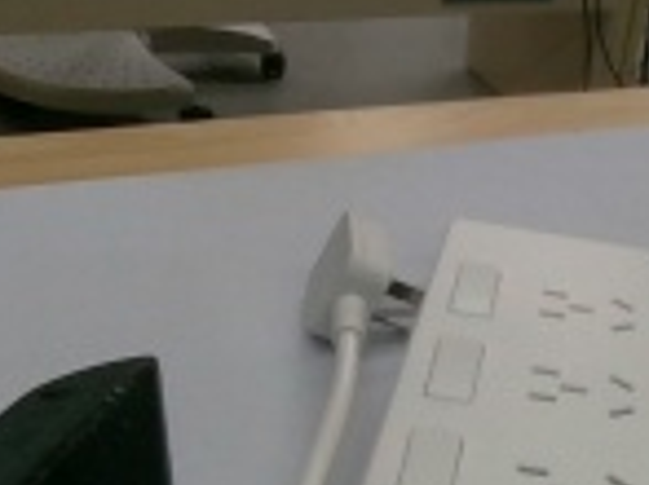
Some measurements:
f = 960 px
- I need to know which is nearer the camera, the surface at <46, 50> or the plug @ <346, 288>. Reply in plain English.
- The plug @ <346, 288> is closest.
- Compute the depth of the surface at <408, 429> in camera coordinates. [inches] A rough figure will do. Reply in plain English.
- About 10 inches from the camera.
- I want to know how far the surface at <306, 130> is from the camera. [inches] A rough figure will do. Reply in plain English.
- Around 21 inches.
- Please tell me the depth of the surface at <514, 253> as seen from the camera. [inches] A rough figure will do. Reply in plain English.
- Its depth is about 13 inches.
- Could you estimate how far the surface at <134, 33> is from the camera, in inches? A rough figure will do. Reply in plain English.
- 81 inches or so.
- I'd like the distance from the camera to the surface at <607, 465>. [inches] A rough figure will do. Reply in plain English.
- Somewhere near 10 inches.
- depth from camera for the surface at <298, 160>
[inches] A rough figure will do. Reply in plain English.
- The depth is 18 inches.
